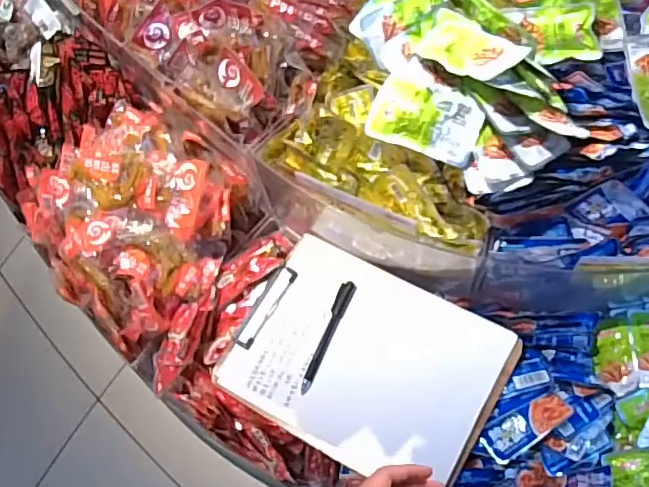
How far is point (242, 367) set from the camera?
28.42 inches

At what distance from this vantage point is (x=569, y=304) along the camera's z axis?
28.95 inches

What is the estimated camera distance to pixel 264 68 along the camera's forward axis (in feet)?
2.27

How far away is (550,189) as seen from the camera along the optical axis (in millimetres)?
579
